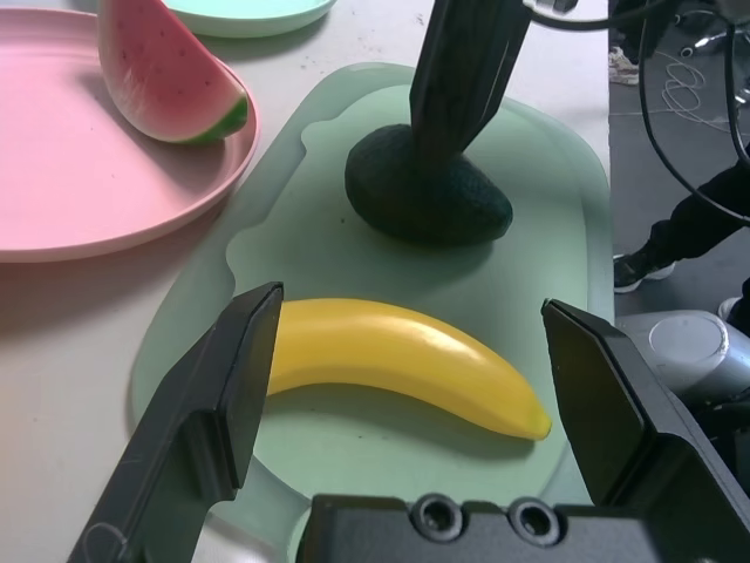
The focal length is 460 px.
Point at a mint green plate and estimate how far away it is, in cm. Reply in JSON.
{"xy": [329, 439], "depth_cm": 19.1}
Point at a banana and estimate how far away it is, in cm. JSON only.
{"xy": [394, 348], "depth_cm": 18.7}
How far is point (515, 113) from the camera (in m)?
0.355
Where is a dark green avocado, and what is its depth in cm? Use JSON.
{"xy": [449, 205], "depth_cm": 23.4}
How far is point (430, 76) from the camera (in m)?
0.173
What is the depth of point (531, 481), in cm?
19.2
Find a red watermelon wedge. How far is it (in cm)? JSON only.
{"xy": [168, 85], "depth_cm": 24.3}
